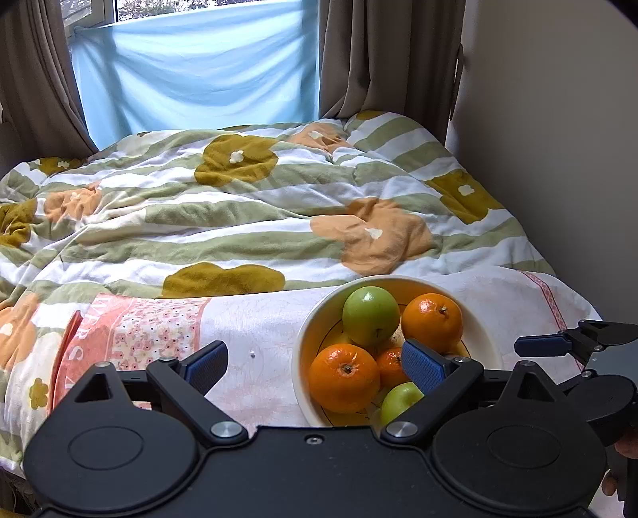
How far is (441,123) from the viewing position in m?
1.157

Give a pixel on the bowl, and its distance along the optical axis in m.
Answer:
(484, 339), 0.260 m

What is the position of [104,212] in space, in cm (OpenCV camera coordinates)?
(-60.9, -18.6, 69.2)

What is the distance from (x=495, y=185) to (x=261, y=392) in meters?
1.149

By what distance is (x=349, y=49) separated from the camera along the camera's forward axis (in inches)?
33.91

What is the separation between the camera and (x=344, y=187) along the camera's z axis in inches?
29.19

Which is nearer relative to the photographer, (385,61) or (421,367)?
(421,367)

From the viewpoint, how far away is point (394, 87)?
97.1 cm

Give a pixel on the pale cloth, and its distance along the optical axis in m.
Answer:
(255, 318), 0.307 m

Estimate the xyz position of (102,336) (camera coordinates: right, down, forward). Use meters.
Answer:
(-0.245, 0.069, 0.276)

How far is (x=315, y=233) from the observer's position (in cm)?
63.7

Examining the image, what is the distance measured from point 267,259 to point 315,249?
0.100m

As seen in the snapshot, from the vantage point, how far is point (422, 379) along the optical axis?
11.4 centimetres

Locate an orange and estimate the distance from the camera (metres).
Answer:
[432,323], 0.247 metres

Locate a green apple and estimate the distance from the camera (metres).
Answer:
(370, 315), 0.254 metres

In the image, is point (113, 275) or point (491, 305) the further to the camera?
point (113, 275)

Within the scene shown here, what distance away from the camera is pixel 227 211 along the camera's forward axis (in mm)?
694

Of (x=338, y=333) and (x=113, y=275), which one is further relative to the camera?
(x=113, y=275)

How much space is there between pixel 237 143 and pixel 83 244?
54.8cm

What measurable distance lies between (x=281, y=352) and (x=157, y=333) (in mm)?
137

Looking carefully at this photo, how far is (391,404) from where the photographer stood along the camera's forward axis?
0.204m

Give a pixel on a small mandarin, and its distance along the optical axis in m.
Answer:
(388, 366), 0.239 m
